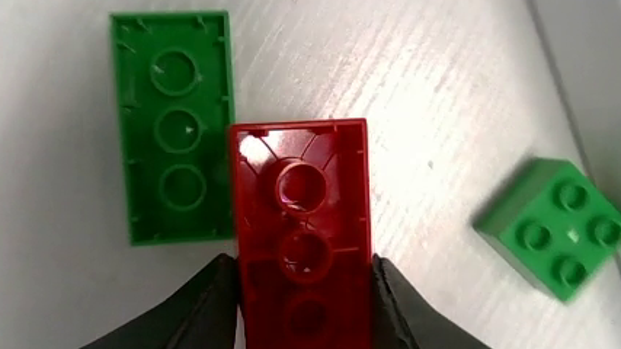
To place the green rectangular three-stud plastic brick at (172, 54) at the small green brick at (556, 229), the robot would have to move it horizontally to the right in the image.
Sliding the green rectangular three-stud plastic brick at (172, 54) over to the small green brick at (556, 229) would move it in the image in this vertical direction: down.
